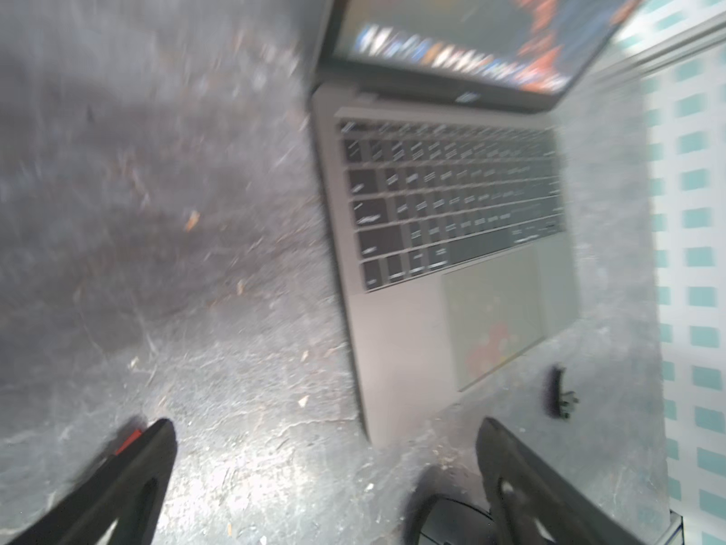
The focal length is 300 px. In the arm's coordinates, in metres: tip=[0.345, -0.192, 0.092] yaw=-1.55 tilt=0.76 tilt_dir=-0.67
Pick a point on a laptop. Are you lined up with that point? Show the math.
Laptop: pixel (441, 78)
Where the gripper would land if lowered straight down: (248, 379)
Gap right in the image ≈ 0.135 m
Gap up in the image ≈ 0.190 m
Image right, in the arm's axes = (cos(yaw), sin(yaw)) = (cos(-1.55), sin(-1.55)) = (0.021, -1.000)
Image up, in the arm's axes = (-sin(yaw), cos(yaw)) = (1.000, 0.021)
Move = gap right * image right + gap up * image up = 0.135 * (0.021, -1.000) + 0.190 * (1.000, 0.021) = (0.193, -0.131) m
Goal = tip + move = (0.345, -0.192) + (0.193, -0.131) = (0.538, -0.323) m
Length of the move = sqrt(0.193^2 + (-0.131)^2) = 0.233 m
Lined up (within 0.02 m)? 0.233 >= 0.02, so no
